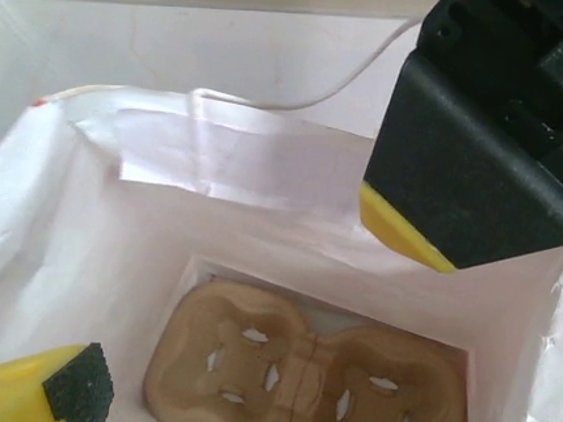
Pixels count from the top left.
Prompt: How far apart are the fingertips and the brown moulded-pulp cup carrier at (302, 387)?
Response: 29.5 centimeters

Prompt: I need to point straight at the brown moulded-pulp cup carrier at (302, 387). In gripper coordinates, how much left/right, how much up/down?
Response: left by 2.2 centimeters, down by 22.0 centimeters

